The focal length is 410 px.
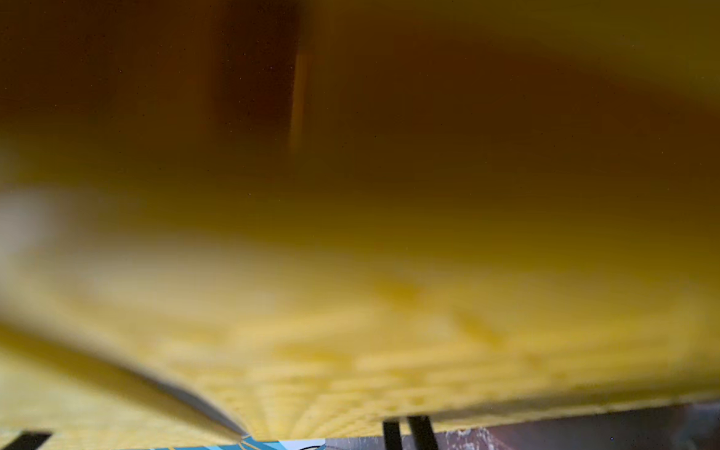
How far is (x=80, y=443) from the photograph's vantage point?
5.20 inches

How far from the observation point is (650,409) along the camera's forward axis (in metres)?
0.070

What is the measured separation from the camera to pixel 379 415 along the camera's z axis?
10.2 cm

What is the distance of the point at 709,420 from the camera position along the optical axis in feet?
0.195

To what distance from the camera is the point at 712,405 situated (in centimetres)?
6.0

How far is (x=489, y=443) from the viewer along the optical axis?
128mm

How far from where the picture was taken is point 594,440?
0.084 m
